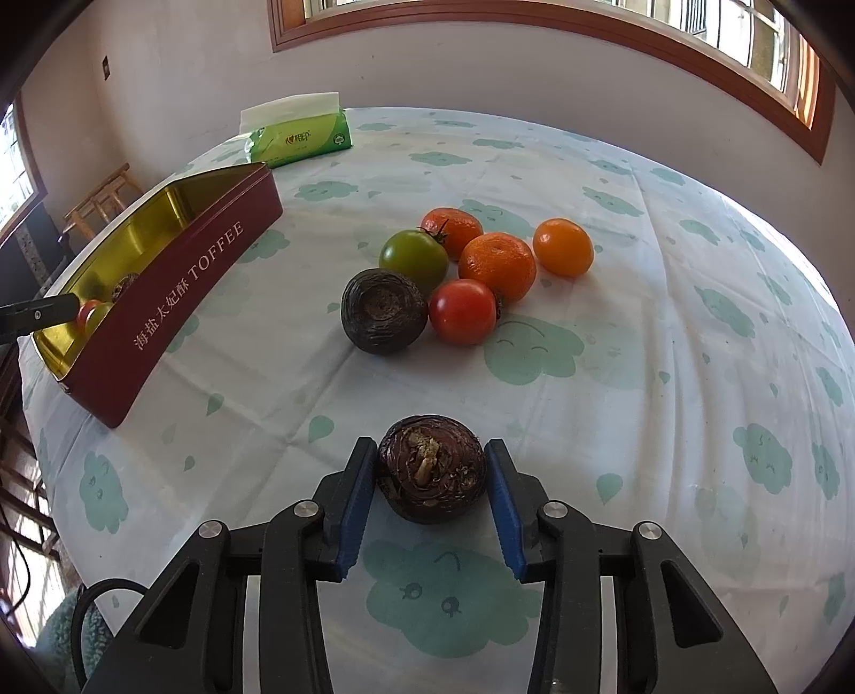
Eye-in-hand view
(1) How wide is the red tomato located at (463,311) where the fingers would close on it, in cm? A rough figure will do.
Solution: 3 centimeters.
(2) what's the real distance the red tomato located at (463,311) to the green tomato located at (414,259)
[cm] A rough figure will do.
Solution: 4 centimeters.
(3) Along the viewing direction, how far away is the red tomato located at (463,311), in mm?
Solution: 145 millimeters.
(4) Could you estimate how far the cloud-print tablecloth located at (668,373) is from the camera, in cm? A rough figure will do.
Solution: 15 centimeters.
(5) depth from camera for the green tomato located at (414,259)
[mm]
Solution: 158 millimeters.
